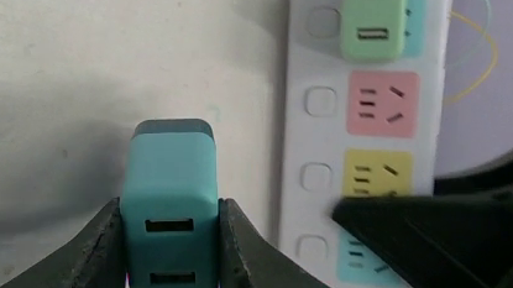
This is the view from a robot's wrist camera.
To hold on to the teal charger plug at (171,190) with a single half-width crop, which side should I cut away, right or left?

Right

With image rows numbered from the top starting at zero, is the row number of the socket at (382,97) smaller than that of the teal charger plug?

Yes

When the socket and the teal charger plug are slid together sideways, which edge of the socket makes contact, left or right?

Left

Scrolling through this picture from its upper end, which of the teal charger plug or the socket do you come across first?

The socket

If you push the socket toward the centre of the photo, on which side of it are you, left or right?

Right

